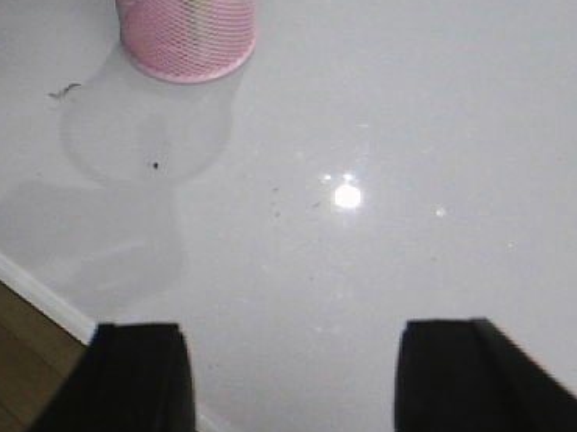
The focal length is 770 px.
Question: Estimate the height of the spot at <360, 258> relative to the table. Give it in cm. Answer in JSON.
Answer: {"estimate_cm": 0.0}

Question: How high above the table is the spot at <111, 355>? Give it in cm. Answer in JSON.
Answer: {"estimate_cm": 24.0}

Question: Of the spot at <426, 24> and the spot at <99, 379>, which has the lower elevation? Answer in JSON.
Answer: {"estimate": "spot at <426, 24>"}

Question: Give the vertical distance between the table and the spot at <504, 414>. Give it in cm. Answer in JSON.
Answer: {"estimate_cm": 24.8}

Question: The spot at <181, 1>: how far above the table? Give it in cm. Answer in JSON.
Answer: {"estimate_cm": 6.2}

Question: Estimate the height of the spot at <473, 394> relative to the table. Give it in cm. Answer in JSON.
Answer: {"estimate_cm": 24.5}

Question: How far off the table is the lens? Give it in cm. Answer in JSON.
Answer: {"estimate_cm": 33.6}

